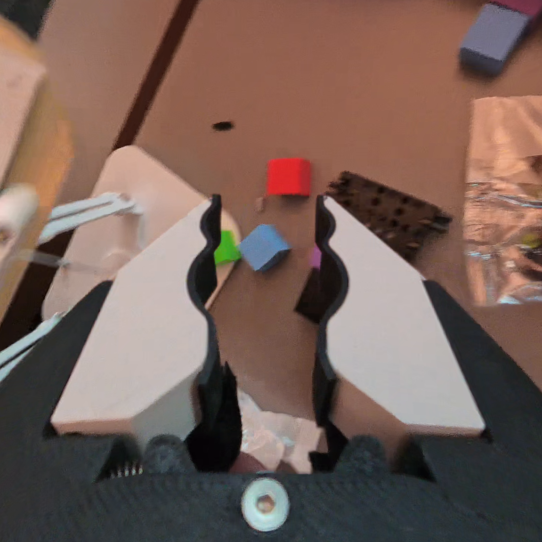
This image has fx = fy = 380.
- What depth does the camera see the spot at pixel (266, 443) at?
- ~28.9 cm.
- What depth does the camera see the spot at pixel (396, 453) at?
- ~6.7 cm.
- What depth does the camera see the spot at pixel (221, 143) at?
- ~31.0 cm.
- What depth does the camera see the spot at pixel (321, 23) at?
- ~26.5 cm.
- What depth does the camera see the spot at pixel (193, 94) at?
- ~31.6 cm.
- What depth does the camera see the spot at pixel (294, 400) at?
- ~30.5 cm.
